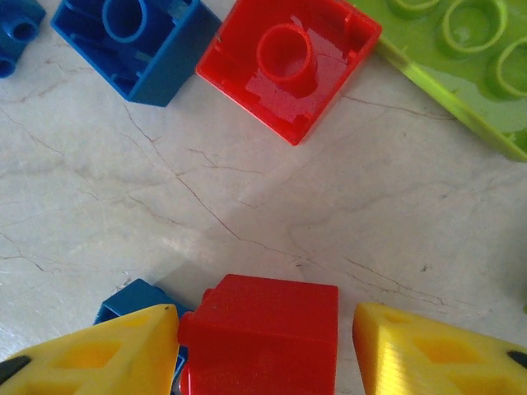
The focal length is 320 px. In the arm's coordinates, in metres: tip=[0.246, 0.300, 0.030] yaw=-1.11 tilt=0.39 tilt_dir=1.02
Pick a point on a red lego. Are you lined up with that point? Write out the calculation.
Red lego: at (265, 329)
Spot straight below the gripper: (264, 320)
Gap right in the picture ≈ 0.003 m
Gap up in the picture ≈ 0.004 m
Picture right, in the arm's axes = (cos(yaw), sin(yaw)) = (cos(-1.11), sin(-1.11)) = (0.445, -0.896)
Picture up, in the arm's axes = (-sin(yaw), cos(yaw)) = (0.896, 0.445)
Move = gap right × picture right + gap up × picture up = 0.003 × (0.445, -0.896) + 0.004 × (0.896, 0.445) = (0.005, -0.001) m
Goal = tip + move = (0.246, 0.300) + (0.005, -0.001) = (0.251, 0.299) m
Distance to move = √(0.005² + (-0.001)²) = 0.005 m
Lined up (within 0.02 m)? 0.005 < 0.02, so yes
